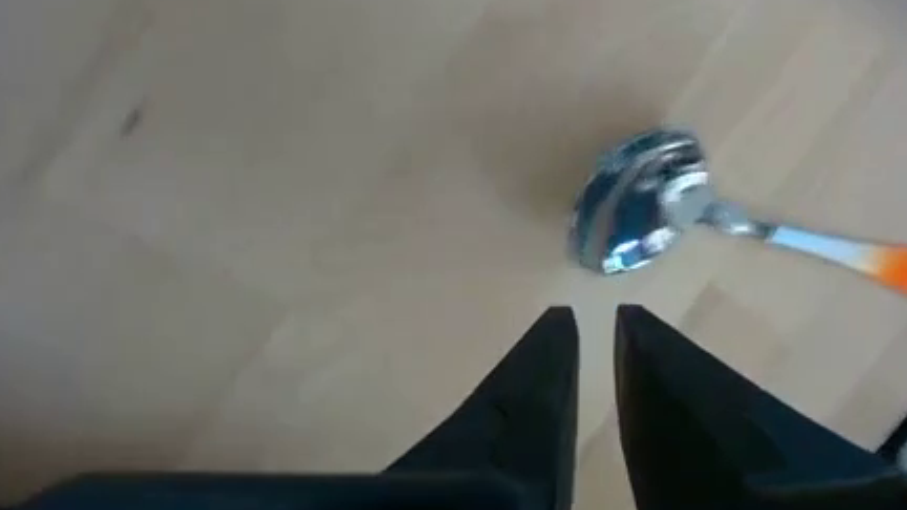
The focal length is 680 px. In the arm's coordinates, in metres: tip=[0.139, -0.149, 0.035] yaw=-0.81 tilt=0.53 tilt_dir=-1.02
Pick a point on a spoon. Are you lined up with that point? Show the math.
Spoon: pixel (649, 210)
Going straight down, the gripper lands at: (458, 224)
Error right in the image ≈ 0.040 m
Error up in the image ≈ -0.001 m
Image right, in the arm's axes = (cos(yaw), sin(yaw)) = (cos(-0.81), sin(-0.81)) = (0.689, -0.724)
Image up, in the arm's axes = (-sin(yaw), cos(yaw)) = (0.724, 0.689)
Move = error right × image right + error up × image up = 0.040 × (0.689, -0.724) + (-0.001) × (0.724, 0.689) = (0.027, -0.030) m
New position = tip + move = (0.139, -0.149) + (0.027, -0.030) = (0.166, -0.179) m
Distance to move = √(0.027² + (-0.030)²) = 0.040 m
Lined up (within 0.02 m)? 0.040 ≥ 0.02, so no
